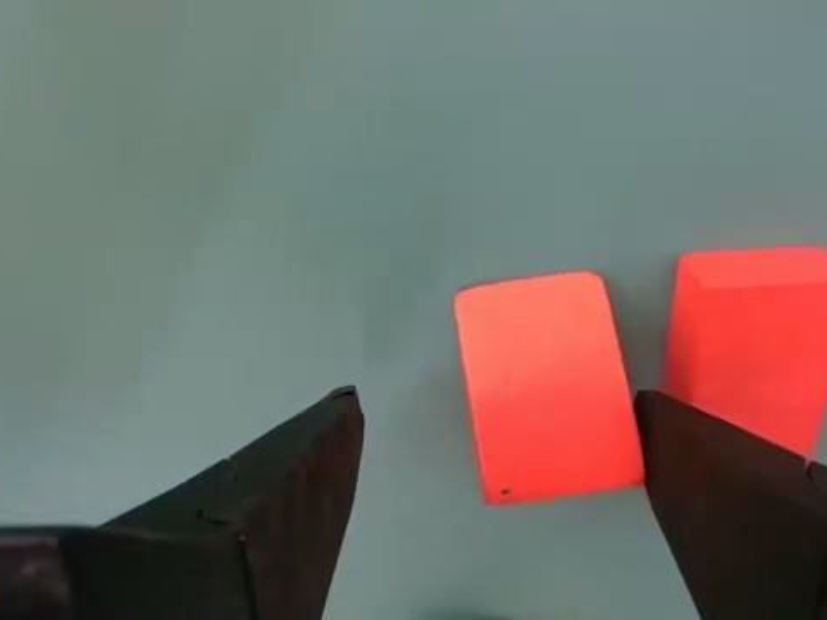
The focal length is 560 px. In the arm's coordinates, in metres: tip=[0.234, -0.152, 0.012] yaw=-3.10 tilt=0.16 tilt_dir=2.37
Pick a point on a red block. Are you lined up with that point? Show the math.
Red block: pixel (550, 396)
Spot straight below the gripper: (501, 412)
Offset right in the image ≈ 0.007 m
Offset up in the image ≈ 0.009 m
Image right, in the arm's axes = (cos(yaw), sin(yaw)) = (cos(-3.10), sin(-3.10)) = (-0.999, -0.042)
Image up, in the arm's axes = (-sin(yaw), cos(yaw)) = (0.042, -0.999)
Move = offset right × image right + offset up × image up = 0.007 × (-0.999, -0.042) + 0.009 × (0.042, -0.999) = (-0.007, -0.009) m
Target = tip + move = (0.234, -0.152) + (-0.007, -0.009) = (0.227, -0.161) m
Length of the move = √((-0.007)² + (-0.009)²) = 0.011 m
Lined up (within 0.02 m)? 0.011 < 0.02, so yes
